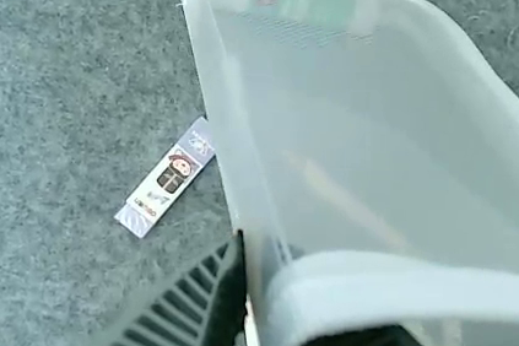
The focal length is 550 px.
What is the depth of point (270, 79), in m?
0.234
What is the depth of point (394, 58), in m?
0.263
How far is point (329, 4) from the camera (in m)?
0.258
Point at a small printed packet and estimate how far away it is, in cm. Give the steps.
Pixel: (190, 153)
Edges: (156, 165), (184, 190)
Span in pixels = sqrt((184 - 156)^2 + (190 - 165)^2) = 38 px
Actual span ≈ 1.7 cm
Distance = focal length * actual span / span in pixels = 550 * 1.7 / 38 = 24.6 cm
